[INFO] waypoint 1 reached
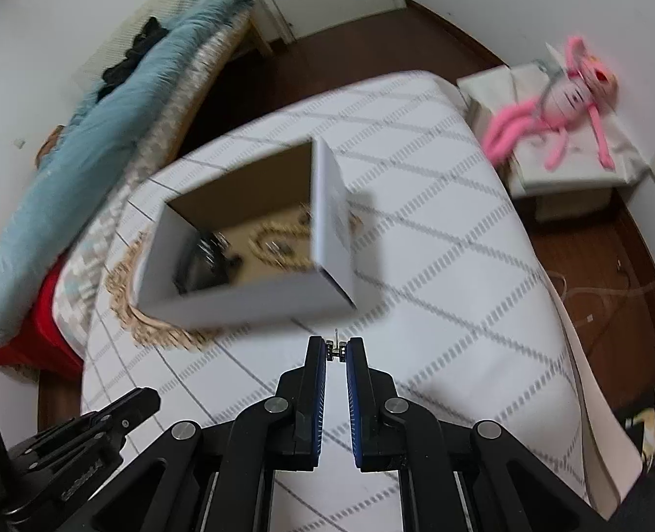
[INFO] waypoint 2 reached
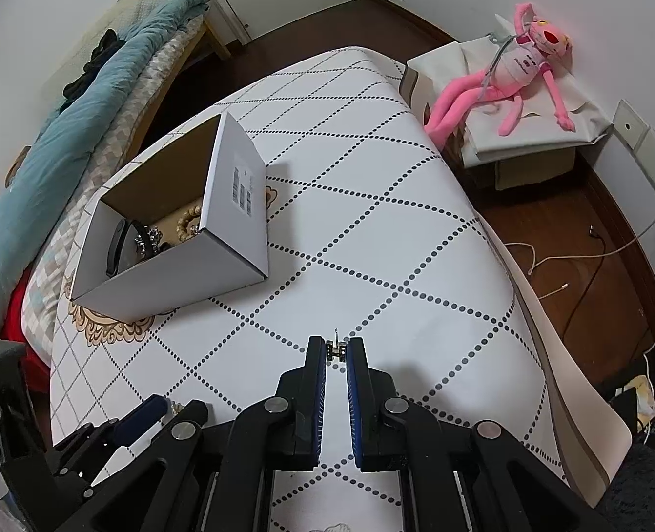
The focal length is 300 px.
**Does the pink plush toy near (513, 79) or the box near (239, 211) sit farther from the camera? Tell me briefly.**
That's the pink plush toy.

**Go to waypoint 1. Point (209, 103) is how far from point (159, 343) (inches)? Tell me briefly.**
About 74.1in apart.

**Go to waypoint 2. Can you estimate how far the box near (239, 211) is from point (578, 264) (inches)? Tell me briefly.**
Around 26.8in.

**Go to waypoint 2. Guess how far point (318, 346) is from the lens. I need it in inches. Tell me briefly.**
Somewhere near 4.5in.

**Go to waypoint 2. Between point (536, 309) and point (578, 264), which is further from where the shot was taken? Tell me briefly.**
Point (578, 264) is deeper.

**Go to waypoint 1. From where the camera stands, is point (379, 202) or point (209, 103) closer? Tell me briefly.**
Point (379, 202) is closest.

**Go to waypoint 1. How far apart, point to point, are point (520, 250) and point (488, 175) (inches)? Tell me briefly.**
It comes to 3.1in.

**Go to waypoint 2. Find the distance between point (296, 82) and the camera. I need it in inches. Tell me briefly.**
It's about 12.6in away.

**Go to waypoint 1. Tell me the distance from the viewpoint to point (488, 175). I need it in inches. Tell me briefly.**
Estimated at 9.1in.

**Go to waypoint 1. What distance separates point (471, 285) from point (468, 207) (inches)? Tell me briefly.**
The distance is about 2.7in.

